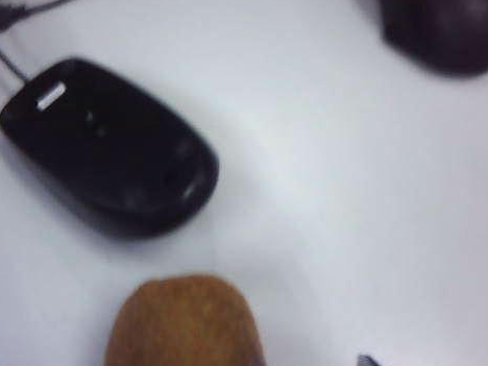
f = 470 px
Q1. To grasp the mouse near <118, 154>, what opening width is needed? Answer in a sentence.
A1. That'd be about 5.3 centimeters.

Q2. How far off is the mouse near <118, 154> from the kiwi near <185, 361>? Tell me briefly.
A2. About 8.2 centimeters apart.

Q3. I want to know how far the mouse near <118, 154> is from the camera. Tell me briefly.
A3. Around 17.8 centimeters.

